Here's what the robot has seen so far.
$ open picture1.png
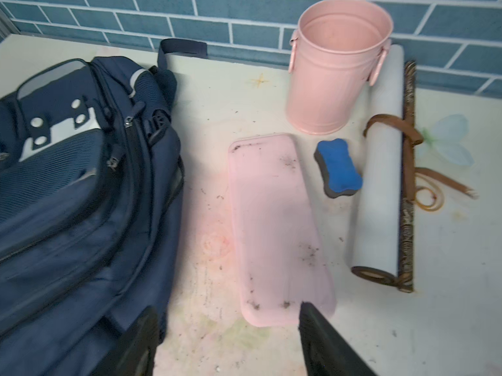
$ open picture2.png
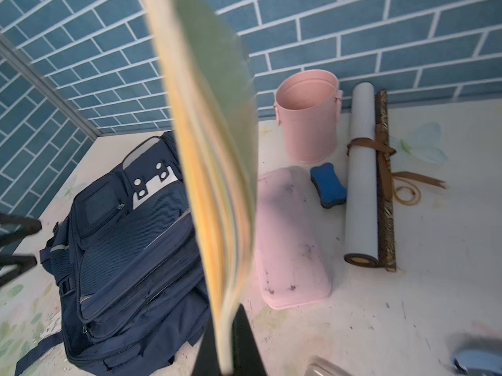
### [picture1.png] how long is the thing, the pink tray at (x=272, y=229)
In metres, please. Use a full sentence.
Measured along its longest side, the pink tray at (x=272, y=229) is about 0.201 m.

